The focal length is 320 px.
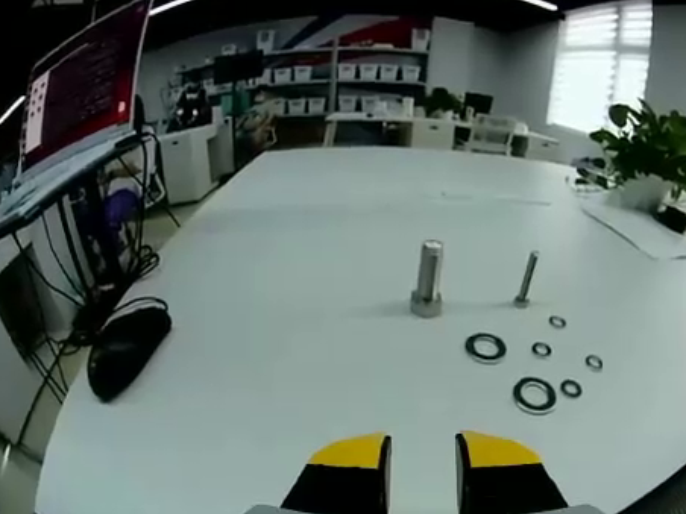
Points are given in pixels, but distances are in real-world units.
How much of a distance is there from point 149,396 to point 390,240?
1.124 ft

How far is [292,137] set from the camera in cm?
494.2

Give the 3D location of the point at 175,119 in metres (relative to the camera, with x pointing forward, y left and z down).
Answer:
(3.997, 2.597, -2.063)

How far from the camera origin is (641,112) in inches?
22.59

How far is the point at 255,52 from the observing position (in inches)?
127.31

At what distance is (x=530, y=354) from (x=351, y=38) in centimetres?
569.5

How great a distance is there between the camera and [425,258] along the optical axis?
0.878ft

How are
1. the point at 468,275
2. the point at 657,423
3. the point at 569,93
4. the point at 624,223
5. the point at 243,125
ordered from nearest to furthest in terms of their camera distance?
the point at 657,423, the point at 468,275, the point at 624,223, the point at 569,93, the point at 243,125

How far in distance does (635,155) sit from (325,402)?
1.033m

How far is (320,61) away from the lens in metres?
4.598

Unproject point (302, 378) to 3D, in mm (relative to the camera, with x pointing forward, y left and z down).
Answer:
(231, 33, 90)

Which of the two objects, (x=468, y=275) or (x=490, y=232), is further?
(x=490, y=232)

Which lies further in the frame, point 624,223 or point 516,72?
point 516,72

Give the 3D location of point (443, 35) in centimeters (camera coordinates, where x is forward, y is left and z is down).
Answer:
(428.5, -141.3, -381.0)

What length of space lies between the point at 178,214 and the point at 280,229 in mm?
3107

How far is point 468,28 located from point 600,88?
2.939 m

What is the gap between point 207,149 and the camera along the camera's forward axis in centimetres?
338.4

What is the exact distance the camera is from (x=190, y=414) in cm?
20.1

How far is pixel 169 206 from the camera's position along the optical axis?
3284 millimetres

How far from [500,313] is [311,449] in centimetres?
21.7

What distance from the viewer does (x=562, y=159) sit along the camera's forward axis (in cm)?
300.6

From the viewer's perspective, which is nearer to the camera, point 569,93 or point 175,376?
point 175,376

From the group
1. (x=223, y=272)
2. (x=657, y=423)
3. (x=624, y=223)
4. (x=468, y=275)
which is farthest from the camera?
(x=624, y=223)
